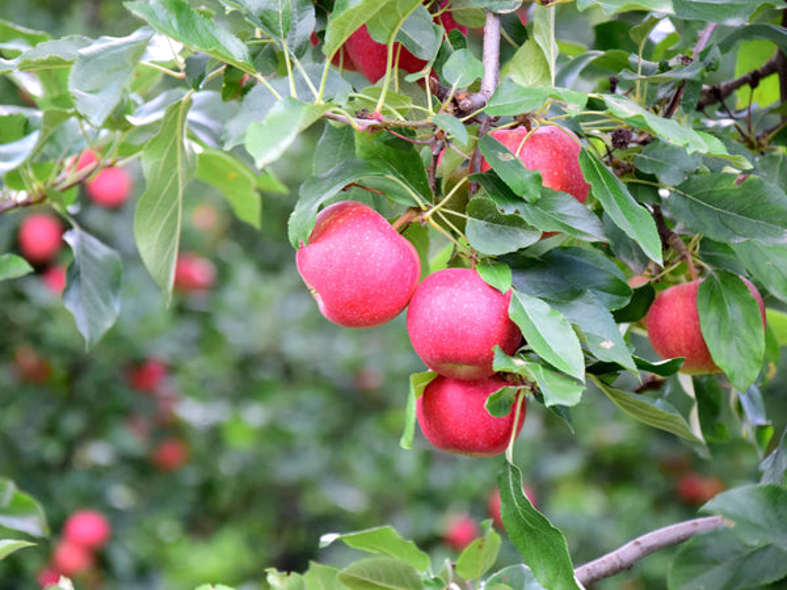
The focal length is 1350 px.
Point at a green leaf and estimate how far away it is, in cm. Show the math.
Position in the image: (163, 196)
Endpoints: (168, 298), (173, 104)
Span in the image = √((173 − 168)² + (298 − 104)²) = 194 px
Real span ≈ 12.5 cm
Distance from the camera = focal length × real span ÷ span in the image = 1350 × 12.5 ÷ 194 = 87.0 cm
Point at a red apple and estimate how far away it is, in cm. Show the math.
Position in the image: (358, 266)
Endpoints: (323, 210), (391, 319)
Span in the image = √((391 − 323)² + (319 − 210)²) = 128 px
Real span ≈ 7.2 cm
Distance from the camera = focal length × real span ÷ span in the image = 1350 × 7.2 ÷ 128 = 75.9 cm
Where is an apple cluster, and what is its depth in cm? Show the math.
Position in the image: (434, 319)
Endpoints: (322, 211), (516, 432)
Span in the image = √((516 − 322)² + (432 − 211)²) = 294 px
Real span ≈ 16.4 cm
Distance from the camera = focal length × real span ÷ span in the image = 1350 × 16.4 ÷ 294 = 75.3 cm
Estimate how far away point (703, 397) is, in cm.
98.3
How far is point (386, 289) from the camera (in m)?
0.754
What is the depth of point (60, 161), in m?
1.067
